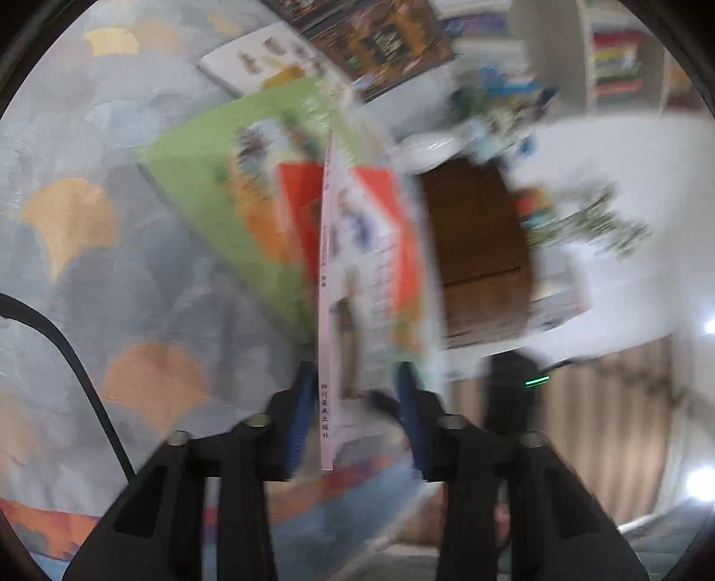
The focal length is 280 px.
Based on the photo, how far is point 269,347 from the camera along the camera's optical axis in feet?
0.56

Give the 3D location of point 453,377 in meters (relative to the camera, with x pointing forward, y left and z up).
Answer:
(1.712, -0.666, -0.537)

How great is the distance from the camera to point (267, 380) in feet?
0.54

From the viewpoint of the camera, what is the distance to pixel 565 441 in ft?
3.79

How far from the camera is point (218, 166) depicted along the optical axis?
146mm

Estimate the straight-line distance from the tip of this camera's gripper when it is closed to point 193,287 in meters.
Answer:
0.10

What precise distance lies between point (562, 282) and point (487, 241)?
0.41 meters

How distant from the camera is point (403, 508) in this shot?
29.6 centimetres

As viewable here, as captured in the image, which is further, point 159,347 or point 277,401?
point 159,347

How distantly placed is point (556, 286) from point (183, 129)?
95.4cm

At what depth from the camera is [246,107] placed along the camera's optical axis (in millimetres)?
161

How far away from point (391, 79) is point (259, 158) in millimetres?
412

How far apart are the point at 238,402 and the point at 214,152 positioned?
157mm

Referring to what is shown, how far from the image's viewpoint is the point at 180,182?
0.416ft

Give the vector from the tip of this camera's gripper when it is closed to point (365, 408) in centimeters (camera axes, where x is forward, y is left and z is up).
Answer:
(9.3, -1.0, -6.0)

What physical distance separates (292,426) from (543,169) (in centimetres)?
94.3

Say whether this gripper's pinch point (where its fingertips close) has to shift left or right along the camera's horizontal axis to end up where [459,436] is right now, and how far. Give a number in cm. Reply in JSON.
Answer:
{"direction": "right", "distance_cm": 2.8}

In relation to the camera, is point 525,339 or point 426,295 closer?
point 426,295

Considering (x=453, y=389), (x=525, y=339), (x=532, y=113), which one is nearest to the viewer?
(x=532, y=113)

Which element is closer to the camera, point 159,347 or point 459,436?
point 459,436

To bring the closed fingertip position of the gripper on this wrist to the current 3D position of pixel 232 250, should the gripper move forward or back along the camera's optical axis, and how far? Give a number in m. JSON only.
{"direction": "forward", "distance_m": 0.025}

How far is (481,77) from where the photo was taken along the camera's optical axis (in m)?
0.40

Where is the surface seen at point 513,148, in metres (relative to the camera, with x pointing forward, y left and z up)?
(0.502, -0.377, 0.355)

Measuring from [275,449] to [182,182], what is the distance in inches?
5.81

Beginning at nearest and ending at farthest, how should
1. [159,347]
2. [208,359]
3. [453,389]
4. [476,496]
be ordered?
[476,496] < [159,347] < [208,359] < [453,389]

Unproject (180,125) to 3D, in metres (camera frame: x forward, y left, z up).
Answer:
(0.128, 0.115, 0.114)

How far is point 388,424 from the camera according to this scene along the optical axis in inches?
10.86
